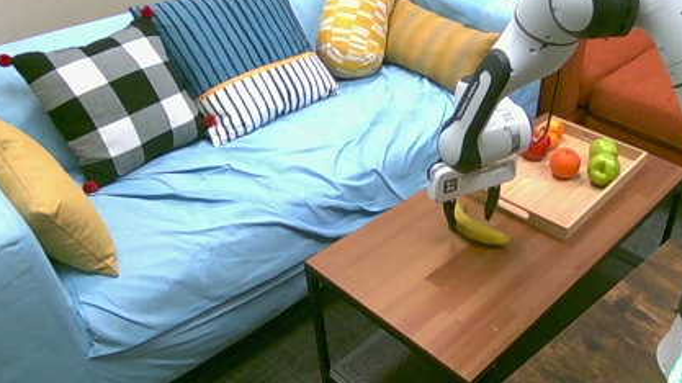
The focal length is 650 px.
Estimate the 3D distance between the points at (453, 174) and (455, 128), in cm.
18.8
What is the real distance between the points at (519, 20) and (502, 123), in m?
0.21
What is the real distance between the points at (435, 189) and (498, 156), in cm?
18.5
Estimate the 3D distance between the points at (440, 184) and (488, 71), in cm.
32.3
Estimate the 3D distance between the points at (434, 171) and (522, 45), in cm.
37.0
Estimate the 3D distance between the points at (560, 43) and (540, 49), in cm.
3.0
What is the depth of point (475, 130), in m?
1.08
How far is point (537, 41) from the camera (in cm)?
97.6
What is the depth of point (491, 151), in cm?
113.5
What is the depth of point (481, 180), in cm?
133.6
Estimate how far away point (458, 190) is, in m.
1.32
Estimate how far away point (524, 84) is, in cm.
102.8
